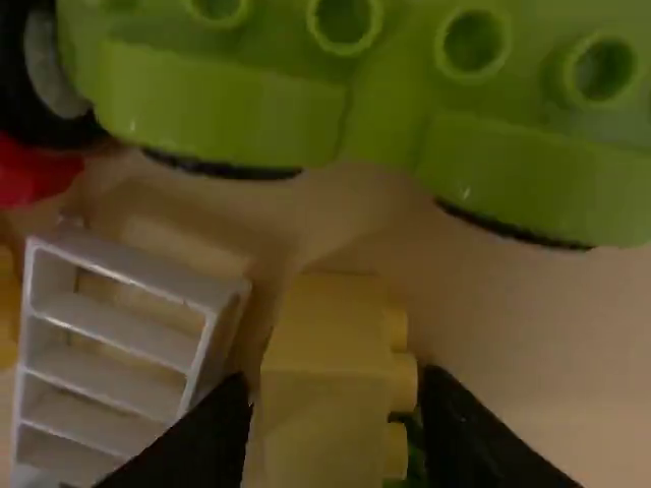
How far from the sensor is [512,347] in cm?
9.0

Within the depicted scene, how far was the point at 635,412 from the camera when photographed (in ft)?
0.306

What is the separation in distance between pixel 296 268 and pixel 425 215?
0.099 feet

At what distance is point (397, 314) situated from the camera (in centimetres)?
7.6

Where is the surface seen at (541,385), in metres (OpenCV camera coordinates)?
(0.049, 0.033, 0.093)

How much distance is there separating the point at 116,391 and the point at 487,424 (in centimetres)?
7.9

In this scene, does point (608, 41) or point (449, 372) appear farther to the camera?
point (449, 372)

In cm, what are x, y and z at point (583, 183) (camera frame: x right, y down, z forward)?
(3.0, -0.8, 4.8)

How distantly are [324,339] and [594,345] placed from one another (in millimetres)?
65

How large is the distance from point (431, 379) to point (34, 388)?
0.092 m

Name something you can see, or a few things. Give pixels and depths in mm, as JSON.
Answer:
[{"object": "yellow brick", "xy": [320, 325], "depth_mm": 68}]

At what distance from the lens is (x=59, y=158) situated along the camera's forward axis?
0.230 feet

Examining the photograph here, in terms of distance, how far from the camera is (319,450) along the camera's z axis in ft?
0.206

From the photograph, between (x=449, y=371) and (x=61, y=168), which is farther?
(x=449, y=371)

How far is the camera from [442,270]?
3.35 inches

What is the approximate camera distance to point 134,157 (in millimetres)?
82

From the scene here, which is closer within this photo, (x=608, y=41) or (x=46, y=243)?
(x=608, y=41)

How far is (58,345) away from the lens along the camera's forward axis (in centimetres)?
9.4
